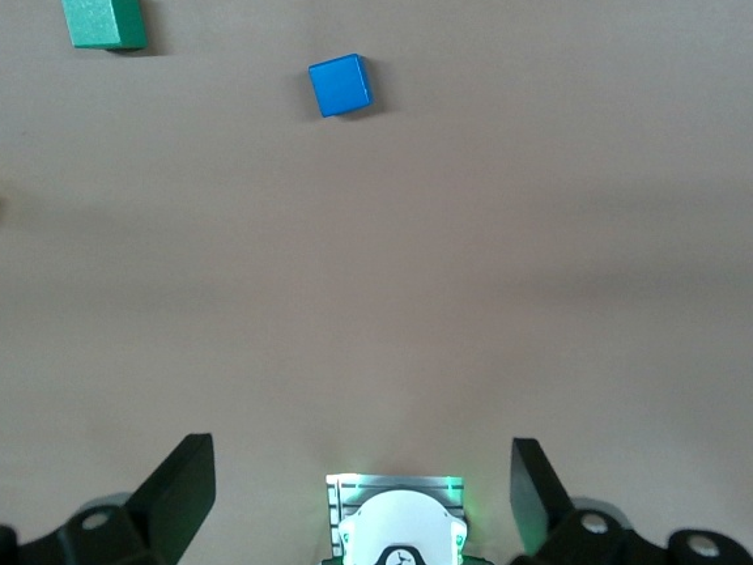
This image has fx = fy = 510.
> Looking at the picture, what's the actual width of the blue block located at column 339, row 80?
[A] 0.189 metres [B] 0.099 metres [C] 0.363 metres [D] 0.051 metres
[D] 0.051 metres
